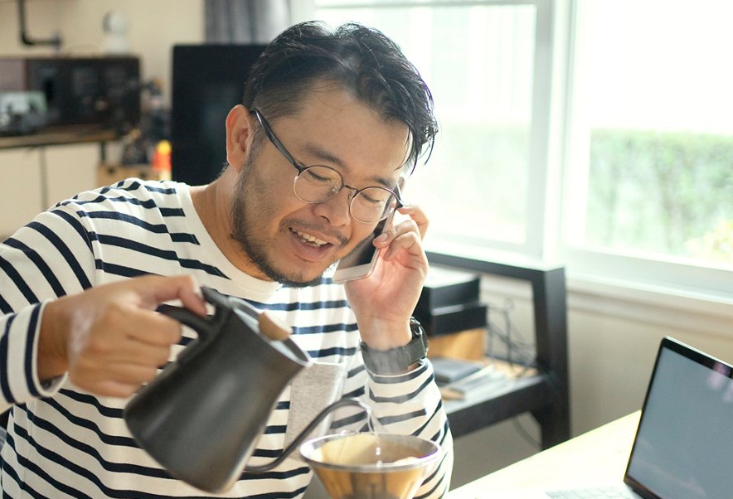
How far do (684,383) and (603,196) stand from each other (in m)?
1.01

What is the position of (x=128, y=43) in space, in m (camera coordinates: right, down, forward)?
(-0.88, -0.77, 3.45)

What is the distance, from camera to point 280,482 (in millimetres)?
1270

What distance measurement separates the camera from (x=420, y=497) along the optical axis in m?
1.30

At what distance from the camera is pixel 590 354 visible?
228cm

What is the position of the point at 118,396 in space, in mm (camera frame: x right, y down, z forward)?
(-225, 134, 836)

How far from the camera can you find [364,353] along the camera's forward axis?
135 centimetres

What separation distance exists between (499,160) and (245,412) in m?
1.85

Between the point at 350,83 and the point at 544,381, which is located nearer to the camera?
the point at 350,83

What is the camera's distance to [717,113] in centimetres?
216

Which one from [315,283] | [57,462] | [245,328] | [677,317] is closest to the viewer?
[245,328]

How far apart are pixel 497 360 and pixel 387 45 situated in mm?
1269

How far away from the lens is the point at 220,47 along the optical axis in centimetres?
251

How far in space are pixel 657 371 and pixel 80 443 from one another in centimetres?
87

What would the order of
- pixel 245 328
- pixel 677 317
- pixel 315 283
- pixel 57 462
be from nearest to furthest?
1. pixel 245 328
2. pixel 57 462
3. pixel 315 283
4. pixel 677 317

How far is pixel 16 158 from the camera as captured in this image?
4079 millimetres

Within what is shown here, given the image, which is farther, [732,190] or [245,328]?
[732,190]

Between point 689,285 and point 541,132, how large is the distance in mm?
514

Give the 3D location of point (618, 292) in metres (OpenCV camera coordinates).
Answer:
(0.58, 0.10, 2.20)

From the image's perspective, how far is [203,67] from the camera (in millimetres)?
2553

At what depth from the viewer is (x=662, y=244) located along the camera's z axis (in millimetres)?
2263

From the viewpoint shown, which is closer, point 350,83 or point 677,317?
point 350,83

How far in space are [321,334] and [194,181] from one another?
48.5 inches
